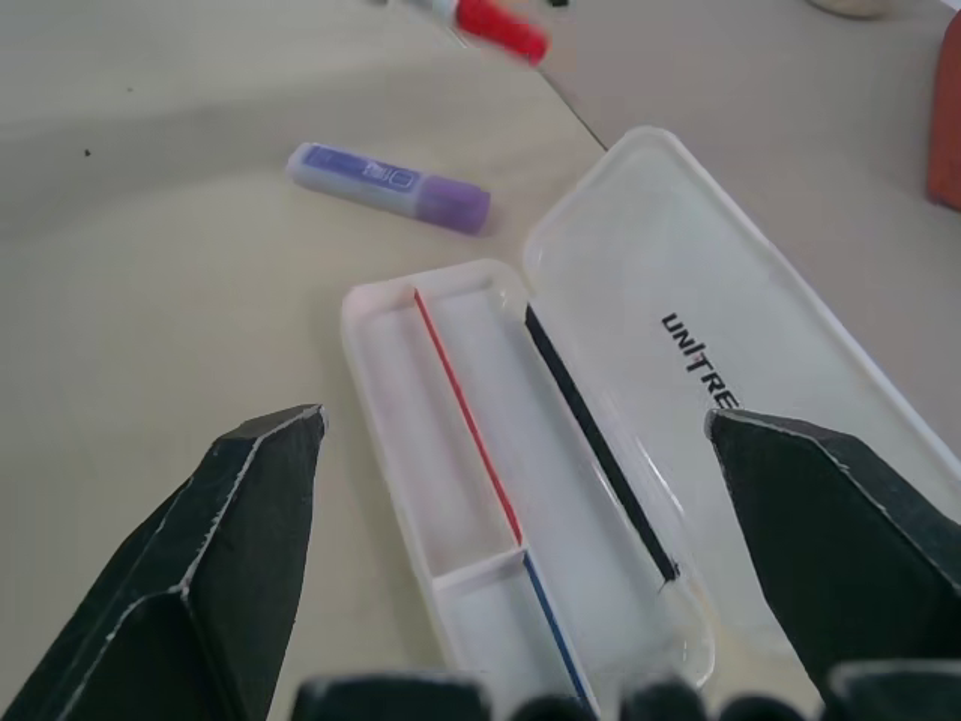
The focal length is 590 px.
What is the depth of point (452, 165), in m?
0.344
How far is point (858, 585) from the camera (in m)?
0.068
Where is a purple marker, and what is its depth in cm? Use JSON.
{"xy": [431, 199], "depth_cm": 31.0}
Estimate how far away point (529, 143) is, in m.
0.361
